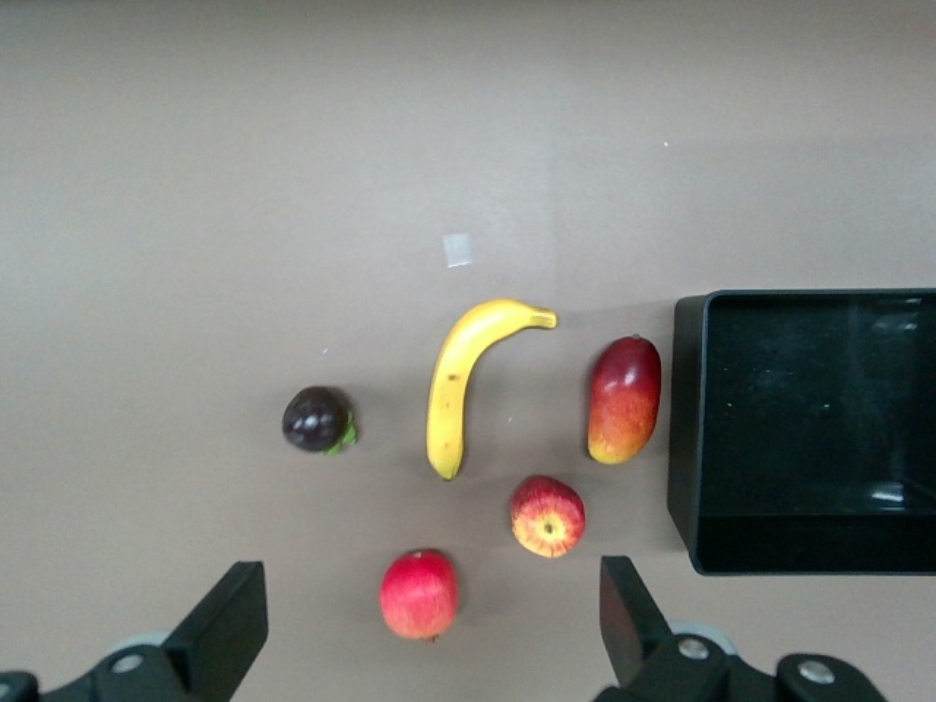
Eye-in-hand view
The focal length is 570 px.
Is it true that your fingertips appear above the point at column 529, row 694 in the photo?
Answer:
Yes.
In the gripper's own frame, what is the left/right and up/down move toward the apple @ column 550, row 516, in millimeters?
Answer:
Move the gripper 80 millimeters right and 112 millimeters down.
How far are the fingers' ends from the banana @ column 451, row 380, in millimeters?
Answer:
It measures 360 millimeters.
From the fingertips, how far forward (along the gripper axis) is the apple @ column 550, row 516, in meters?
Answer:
Roughly 0.339 meters ahead of the tips.
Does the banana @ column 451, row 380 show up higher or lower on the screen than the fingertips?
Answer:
The banana @ column 451, row 380 is higher in the image.
